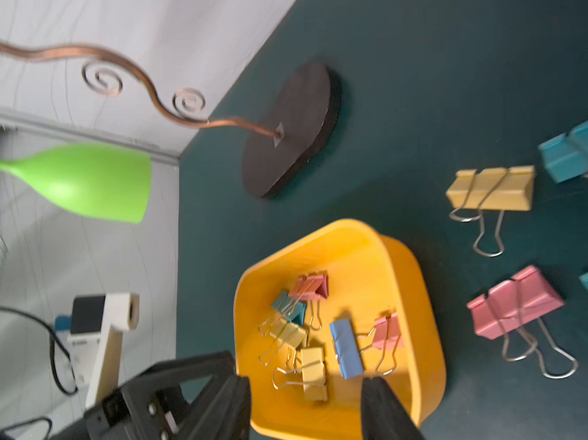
**Question:** Looking down from my wrist, is the box at pixel (x=417, y=287) off to my left? Write 1 for yes and 0 for no.
**Answer:** 0

**Question:** The box at pixel (x=417, y=287): how far in front of the fingers, along the direction the hand points? Answer in a sentence.
**Answer:** Only counting the approach direction, the box at pixel (x=417, y=287) is forward of the fingertip plane by 5.3 inches.

